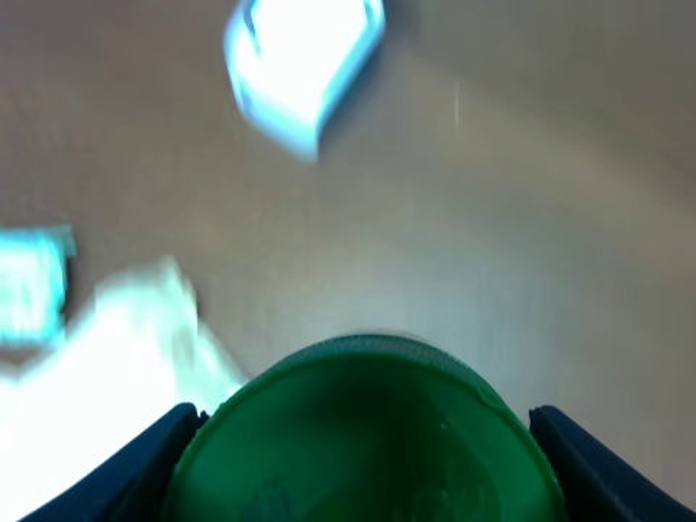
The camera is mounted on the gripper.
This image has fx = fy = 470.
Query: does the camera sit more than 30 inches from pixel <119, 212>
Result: No.
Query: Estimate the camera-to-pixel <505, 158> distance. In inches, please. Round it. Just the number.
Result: 15
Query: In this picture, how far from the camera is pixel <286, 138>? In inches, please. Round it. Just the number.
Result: 16
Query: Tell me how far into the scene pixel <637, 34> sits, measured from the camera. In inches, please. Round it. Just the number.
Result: 16
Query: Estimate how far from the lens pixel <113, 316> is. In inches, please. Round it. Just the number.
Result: 14
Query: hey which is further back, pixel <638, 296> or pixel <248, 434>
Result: pixel <638, 296>
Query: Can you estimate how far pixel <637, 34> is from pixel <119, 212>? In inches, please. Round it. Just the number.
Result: 19
